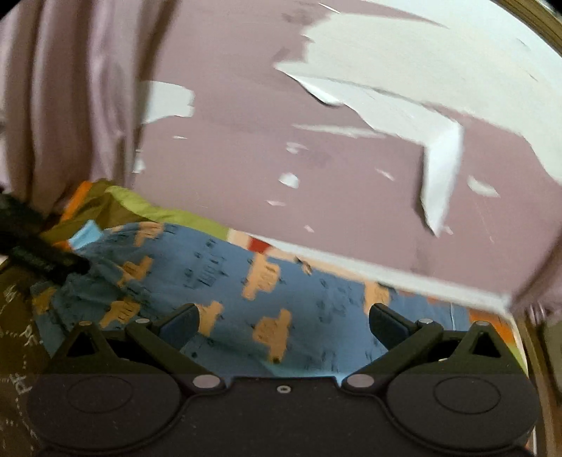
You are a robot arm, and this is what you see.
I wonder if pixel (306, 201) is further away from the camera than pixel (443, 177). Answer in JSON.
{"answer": true}
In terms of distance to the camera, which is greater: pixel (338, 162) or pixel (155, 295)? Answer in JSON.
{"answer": "pixel (338, 162)"}
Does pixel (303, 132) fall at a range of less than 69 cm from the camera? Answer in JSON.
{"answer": true}
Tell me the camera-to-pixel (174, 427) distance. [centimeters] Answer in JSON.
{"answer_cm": 3.7}
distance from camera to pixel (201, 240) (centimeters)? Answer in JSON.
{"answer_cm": 38.8}
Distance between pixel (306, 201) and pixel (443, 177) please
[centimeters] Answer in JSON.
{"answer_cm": 23.2}
